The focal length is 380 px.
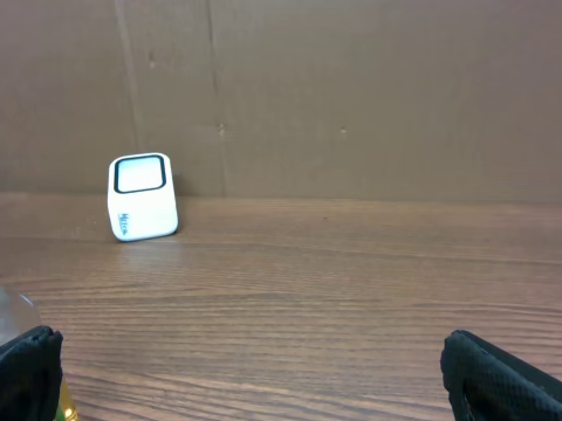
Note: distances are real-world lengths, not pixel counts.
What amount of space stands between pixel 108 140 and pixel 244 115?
0.25 m

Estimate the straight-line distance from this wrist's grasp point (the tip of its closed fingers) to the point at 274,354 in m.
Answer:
0.26

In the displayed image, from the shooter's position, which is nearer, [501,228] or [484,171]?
[501,228]

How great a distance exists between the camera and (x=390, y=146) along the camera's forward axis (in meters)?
0.59

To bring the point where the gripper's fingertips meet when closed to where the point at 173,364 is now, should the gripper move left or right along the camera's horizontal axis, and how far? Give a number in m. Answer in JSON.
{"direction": "left", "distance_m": 0.088}

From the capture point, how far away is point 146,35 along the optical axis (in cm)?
56.3

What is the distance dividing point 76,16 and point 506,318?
693 millimetres

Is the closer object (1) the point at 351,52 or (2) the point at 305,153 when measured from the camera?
(1) the point at 351,52

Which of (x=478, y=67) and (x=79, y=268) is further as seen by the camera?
(x=478, y=67)

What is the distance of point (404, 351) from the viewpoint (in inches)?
13.22

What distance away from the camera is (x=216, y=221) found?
0.57 meters

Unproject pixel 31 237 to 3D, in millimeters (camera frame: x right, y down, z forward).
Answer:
(-367, 41, 535)

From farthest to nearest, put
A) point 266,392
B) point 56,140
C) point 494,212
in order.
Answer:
point 56,140 → point 494,212 → point 266,392

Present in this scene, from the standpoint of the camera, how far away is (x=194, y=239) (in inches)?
20.53

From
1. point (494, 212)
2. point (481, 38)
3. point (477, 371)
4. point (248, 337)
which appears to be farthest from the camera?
point (494, 212)

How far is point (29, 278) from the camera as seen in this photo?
1.445 ft

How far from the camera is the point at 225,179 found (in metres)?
0.65

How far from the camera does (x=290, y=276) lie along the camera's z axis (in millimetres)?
440

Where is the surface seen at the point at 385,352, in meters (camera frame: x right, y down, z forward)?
(0.090, 0.124, 0.334)

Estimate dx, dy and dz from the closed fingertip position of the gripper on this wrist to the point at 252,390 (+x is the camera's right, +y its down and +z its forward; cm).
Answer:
(-1.8, 10.8, 20.5)

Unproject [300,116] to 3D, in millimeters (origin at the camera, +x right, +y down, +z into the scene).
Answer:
(29, -145, 587)

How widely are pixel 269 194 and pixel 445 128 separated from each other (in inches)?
11.36

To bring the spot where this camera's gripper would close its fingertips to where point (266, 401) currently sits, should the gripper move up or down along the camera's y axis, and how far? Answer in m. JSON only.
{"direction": "down", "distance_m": 0.113}

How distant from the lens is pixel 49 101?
628 mm

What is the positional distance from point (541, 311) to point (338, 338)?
20.3 centimetres

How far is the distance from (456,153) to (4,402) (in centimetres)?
61.4

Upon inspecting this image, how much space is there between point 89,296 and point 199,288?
0.402ft
